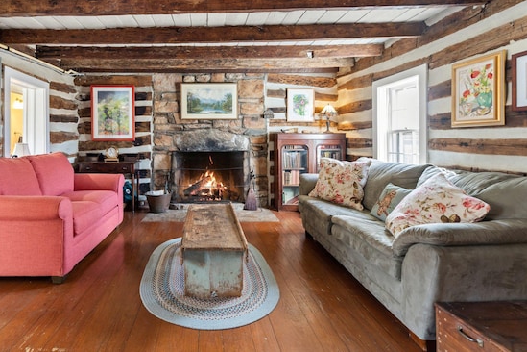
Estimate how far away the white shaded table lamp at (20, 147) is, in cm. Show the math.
Endpoints: (20, 135), (20, 157)
Physical size ≈ 25.0 cm
Size in the image = 157 − 135 = 22 px
Focal length ≈ 300 px
Depth = focal length × physical size ÷ size in the image = 300 × 25.0 ÷ 22 = 340.9 cm
